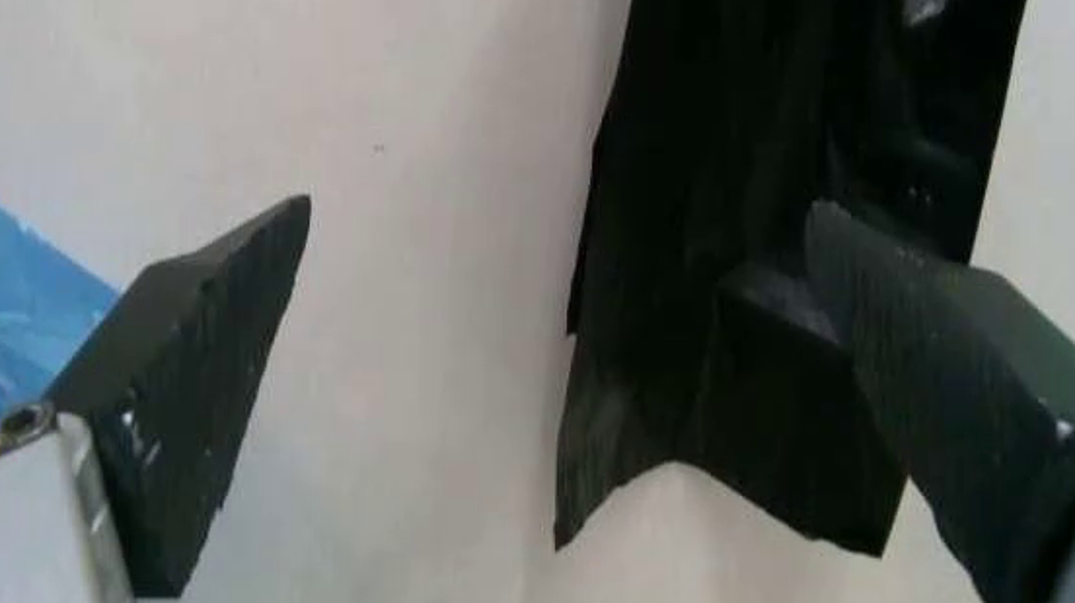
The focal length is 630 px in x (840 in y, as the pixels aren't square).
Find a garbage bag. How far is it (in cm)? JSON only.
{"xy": [778, 88], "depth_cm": 45.8}
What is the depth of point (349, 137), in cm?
45.6
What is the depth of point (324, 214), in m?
0.465
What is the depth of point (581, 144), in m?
0.481
